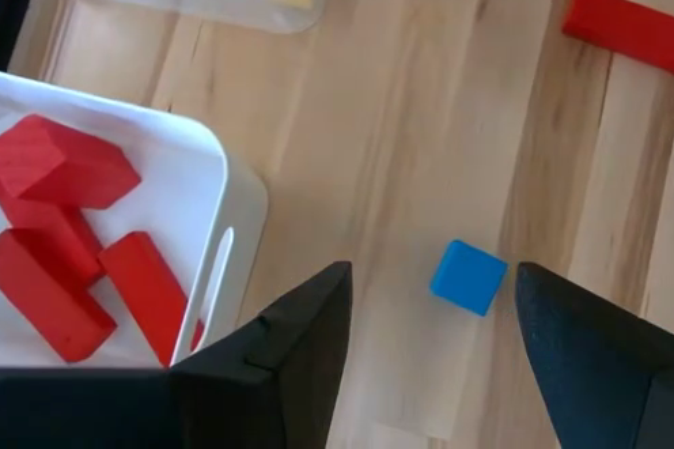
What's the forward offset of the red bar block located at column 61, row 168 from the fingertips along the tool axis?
approximately 4.0 in

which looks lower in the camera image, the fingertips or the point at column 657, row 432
the point at column 657, row 432

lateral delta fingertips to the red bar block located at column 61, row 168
left by 6.7 in

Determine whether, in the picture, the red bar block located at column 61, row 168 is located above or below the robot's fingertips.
above

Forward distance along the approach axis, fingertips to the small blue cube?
approximately 4.1 in

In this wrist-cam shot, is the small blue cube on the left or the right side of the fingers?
right

